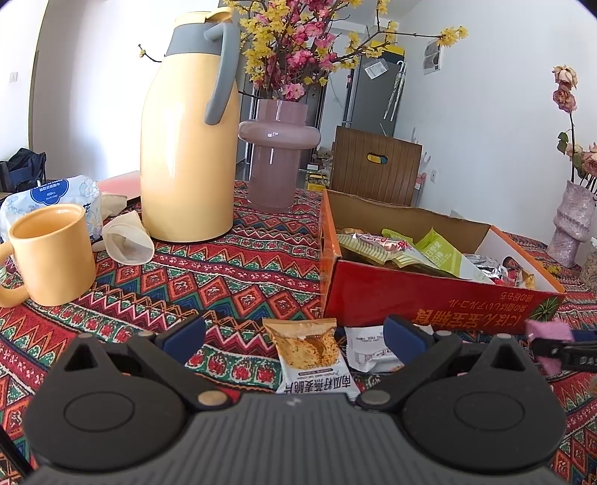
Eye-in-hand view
1. Quick one: depth of the smooth yellow jug located at x=187, y=149? Reply in plain English.
Measured from the camera, the smooth yellow jug located at x=187, y=149 is 11.8 inches away.
2. Is the oat crisp packet located at x=312, y=354 more in the foreground than the tablecloth located at x=224, y=276?
yes
3. Give me the range from the camera to pixel x=337, y=325. Reply in plain English.
The distance between the camera and pixel x=337, y=325 comes out to 9.9 inches.
4. Quick one: depth of the white wrapper located at x=368, y=351? Reply in plain English.
The estimated depth of the white wrapper located at x=368, y=351 from the camera is 8.4 inches.
5. Depth estimate for pixel x=262, y=228, please. Reply in plain English.
Relative to the camera, pixel x=262, y=228 sits at a depth of 17.0 inches.
6. Which one is more distant from the lens: pixel x=339, y=295 or pixel x=199, y=328? Reply in plain English.
Depth comparison of pixel x=339, y=295 and pixel x=199, y=328: the farther is pixel x=339, y=295.
7. Which sits in front relative to the camera, pixel x=353, y=375 or pixel x=225, y=16? Reply in plain English.
Weighing pixel x=353, y=375 against pixel x=225, y=16 for camera distance, the nearer is pixel x=353, y=375.
